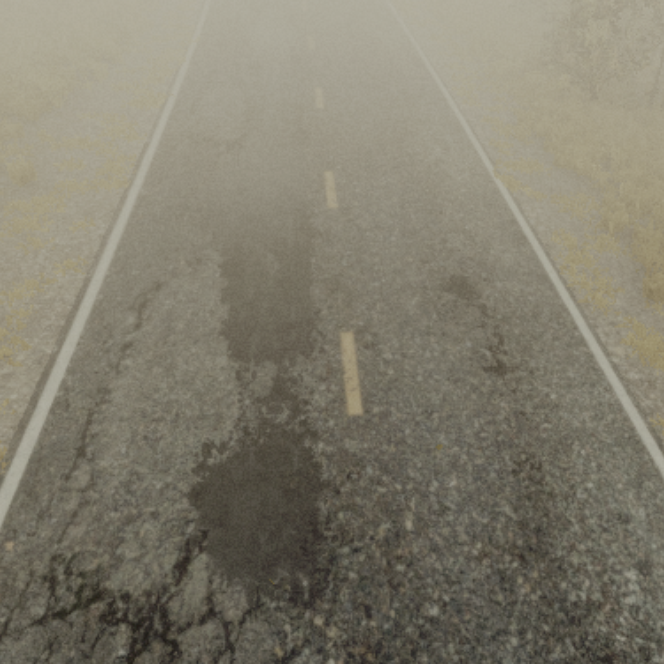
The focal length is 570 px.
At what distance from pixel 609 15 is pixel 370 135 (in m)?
8.44

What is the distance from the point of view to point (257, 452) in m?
6.50

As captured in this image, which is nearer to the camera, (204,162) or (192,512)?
(192,512)

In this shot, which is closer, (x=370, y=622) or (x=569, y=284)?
(x=370, y=622)

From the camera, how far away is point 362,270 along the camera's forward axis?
29.9 ft

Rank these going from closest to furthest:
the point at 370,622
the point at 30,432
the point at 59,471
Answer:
1. the point at 370,622
2. the point at 59,471
3. the point at 30,432

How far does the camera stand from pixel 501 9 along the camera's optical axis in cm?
2358

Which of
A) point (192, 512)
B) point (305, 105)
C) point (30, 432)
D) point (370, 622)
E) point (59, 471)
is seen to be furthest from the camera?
point (305, 105)

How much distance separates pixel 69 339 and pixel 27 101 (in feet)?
26.9

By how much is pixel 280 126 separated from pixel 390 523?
33.8ft

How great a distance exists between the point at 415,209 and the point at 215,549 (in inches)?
283

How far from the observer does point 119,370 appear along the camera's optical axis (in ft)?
24.9

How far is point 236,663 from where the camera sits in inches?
193

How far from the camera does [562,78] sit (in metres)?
15.6

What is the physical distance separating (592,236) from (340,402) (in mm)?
6680

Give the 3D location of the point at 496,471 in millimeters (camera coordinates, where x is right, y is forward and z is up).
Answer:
(1885, 6225, -1586)

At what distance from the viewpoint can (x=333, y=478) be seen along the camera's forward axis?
6198 mm

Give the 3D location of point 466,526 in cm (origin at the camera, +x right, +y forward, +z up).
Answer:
(141, 573, -202)

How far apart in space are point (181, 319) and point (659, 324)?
7.35 meters

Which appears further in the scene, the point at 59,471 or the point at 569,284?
the point at 569,284

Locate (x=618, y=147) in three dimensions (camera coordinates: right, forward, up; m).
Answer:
(6.70, 12.40, 4.29)

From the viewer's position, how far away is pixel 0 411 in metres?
7.35

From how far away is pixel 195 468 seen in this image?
6.39 m
